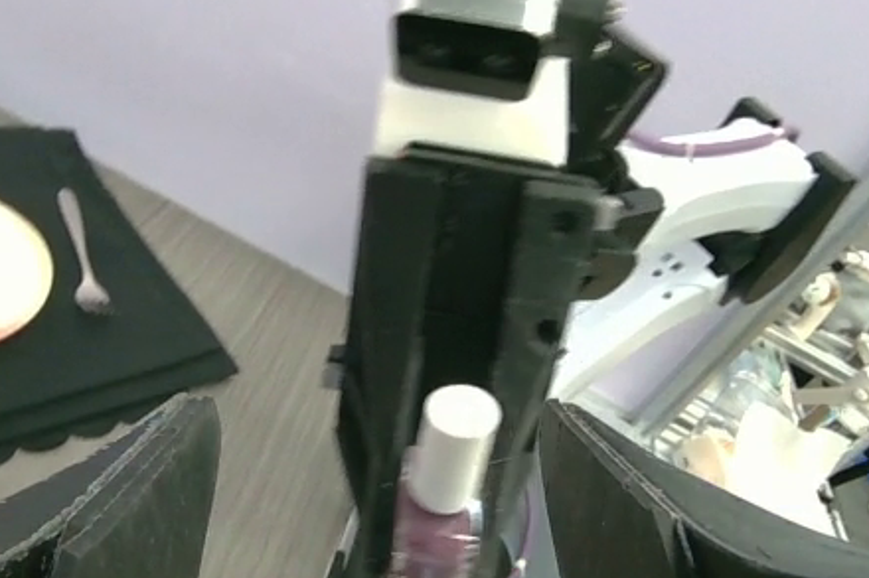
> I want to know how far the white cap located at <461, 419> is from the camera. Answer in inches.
Estimated at 6.8 inches.
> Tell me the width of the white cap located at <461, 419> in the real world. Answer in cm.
About 1.7 centimetres, judging by the image.
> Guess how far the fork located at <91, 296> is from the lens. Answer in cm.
It's 65.6 centimetres away.
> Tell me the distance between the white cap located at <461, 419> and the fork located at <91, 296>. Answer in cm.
The distance is about 55.7 centimetres.
